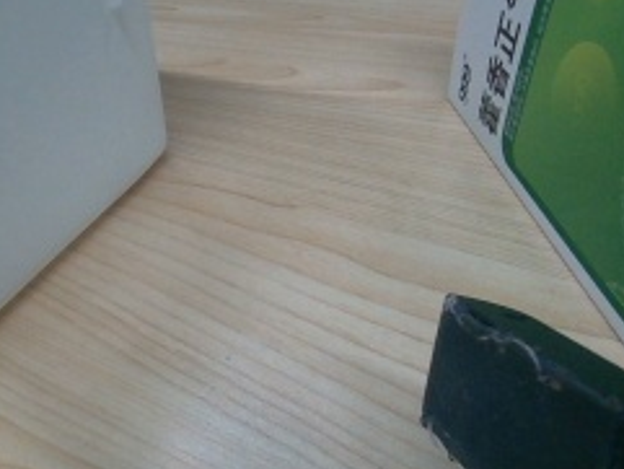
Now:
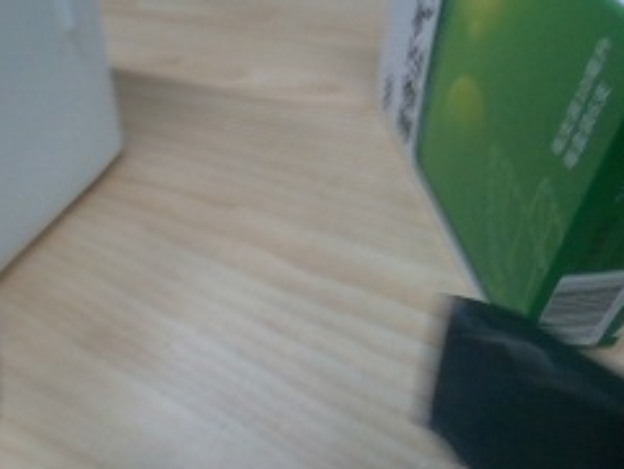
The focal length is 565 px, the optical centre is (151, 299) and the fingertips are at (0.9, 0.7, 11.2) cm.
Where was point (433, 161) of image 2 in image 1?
[534, 150]
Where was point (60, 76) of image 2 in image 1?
[105, 61]
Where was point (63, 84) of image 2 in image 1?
[107, 70]
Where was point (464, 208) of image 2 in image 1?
[582, 199]
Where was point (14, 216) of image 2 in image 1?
[50, 215]
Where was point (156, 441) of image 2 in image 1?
out of view
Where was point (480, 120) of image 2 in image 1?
[608, 91]
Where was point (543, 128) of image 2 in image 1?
out of view
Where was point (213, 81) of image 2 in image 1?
[262, 80]
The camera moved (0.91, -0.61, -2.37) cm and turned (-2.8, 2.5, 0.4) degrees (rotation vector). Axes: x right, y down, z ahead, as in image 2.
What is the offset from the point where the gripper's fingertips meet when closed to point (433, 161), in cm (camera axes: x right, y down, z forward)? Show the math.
Same point in image 1: (534, 150)
Lens distortion: small
Corrected for the turn = (534, 150) rotated by (2.8, -2.5, -0.4) degrees = (503, 122)
Disparity in x = 503 - 433 = 70 px
Pixels from centre = 503 - 151 = 352 px
Depth = (focal length · move right - pixels from centre · move ahead) / disparity = (565 · 0.91 - 352 · (-2.37)) / 70 = (514.15 - (-834.24)) / 70 = 1348.39 / 70 = 19.3 cm
Right of the camera = (x - centre x) · depth / focal length = (433 - 151) · 19.3 / 565 = 9.6 cm
Down from the camera = (y - centre y) · depth / focal length = (161 - 299) · 19.3 / 565 = -4.7 cm
Offset = (right, down, depth) - fingertips = (9.6, -4.7, 19.3) - (0.9, 0.7, 11.2) = (8.7, -5.4, 8.1) cm
Between the fingers? no
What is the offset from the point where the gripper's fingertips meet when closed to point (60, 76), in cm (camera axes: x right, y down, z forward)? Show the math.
Same point in image 1: (105, 61)
Lens distortion: small
Corrected for the turn = (105, 61) rotated by (2.8, -2.5, -0.4) degrees = (77, 27)
Disparity in y = 27 - 76 = -49 px
Pixels from centre = 27 - 299 = -272 px
Depth = (focal length · move down - pixels from centre · move ahead) / disparity = (565 · (-0.61) - (-272) · (-2.37)) / (-49) = (-344.65 - 644.64) / (-49) = -989.29 / (-49) = 20.2 cm
Right of the camera = (x - centre x) · depth / focal length = (60 - 151) · 20.2 / 565 = -3.3 cm
Down from the camera = (y - centre y) · depth / focal length = (76 - 299) · 20.2 / 565 = -8.0 cm
Offset = (right, down, depth) - fingertips = (-3.3, -8.0, 20.2) - (0.9, 0.7, 11.2) = (-4.2, -8.7, 9.0) cm
Between the fingers? no
